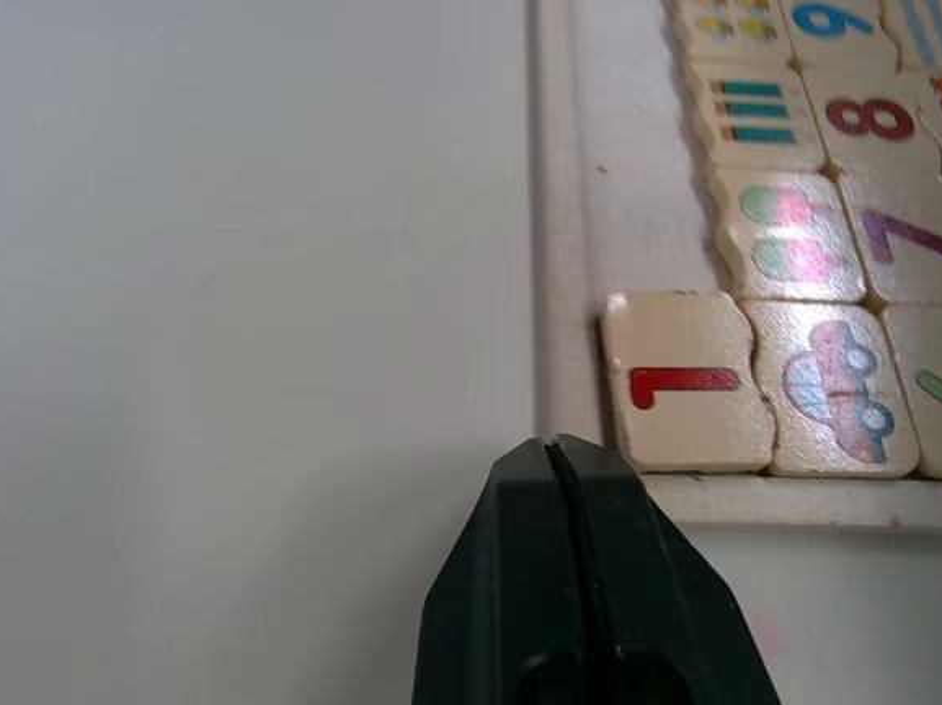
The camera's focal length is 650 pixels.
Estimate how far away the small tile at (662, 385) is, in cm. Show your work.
Physical size ≈ 2.7 cm
Opposite edges: (610, 393), (749, 372)
Size in the image = √((749 - 610)² + (393 - 372)²) = 141 px
Distance = focal length × physical size / size in the image = 650 × 2.7 / 141 = 12.4 cm
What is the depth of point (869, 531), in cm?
11.2
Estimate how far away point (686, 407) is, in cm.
11.6
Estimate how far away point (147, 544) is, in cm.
10.4
